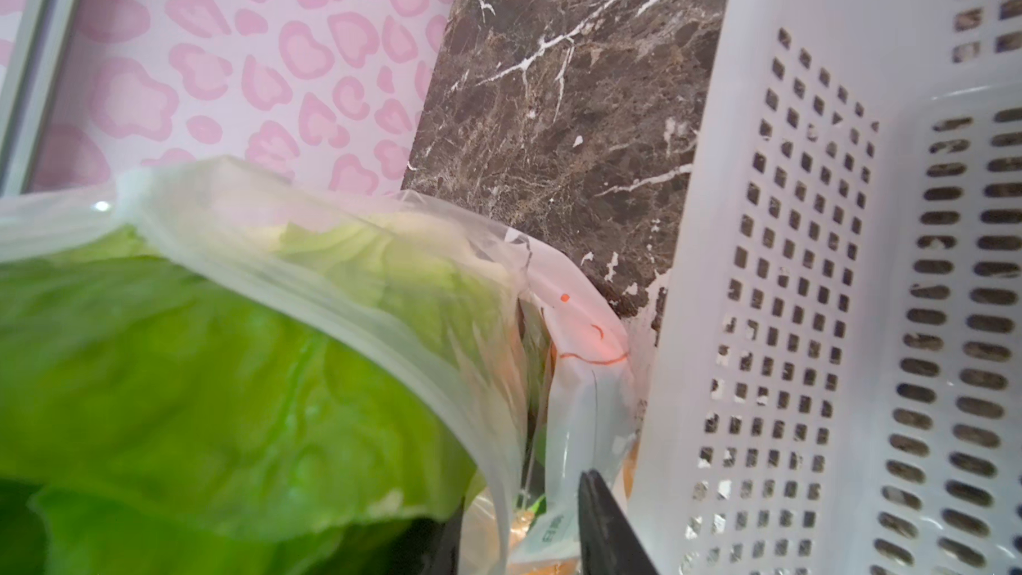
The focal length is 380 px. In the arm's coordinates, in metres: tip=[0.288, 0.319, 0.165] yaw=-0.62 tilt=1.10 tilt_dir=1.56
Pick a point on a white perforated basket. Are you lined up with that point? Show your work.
White perforated basket: at (847, 478)
Spot straight below the gripper: (512, 492)
Gap right in the picture ≈ 0.041 m
Gap up in the picture ≈ -0.005 m (measured in the arm's xy plane; from this camera angle, the point appears above the landing spot)
Picture right, in the arm's axes = (cos(yaw), sin(yaw)) = (cos(-0.62), sin(-0.62)) = (0.814, -0.581)
Picture up, in the arm's axes = (-sin(yaw), cos(yaw)) = (0.581, 0.814)
Move = gap right × picture right + gap up × picture up = 0.041 × (0.814, -0.581) + (-0.005) × (0.581, 0.814) = (0.030, -0.028) m
New position = tip + move = (0.288, 0.319) + (0.030, -0.028) = (0.318, 0.291) m
Length of the move = √(0.030² + (-0.028)²) = 0.041 m
Lined up (within 0.02 m)? 0.041 ≥ 0.02, so no
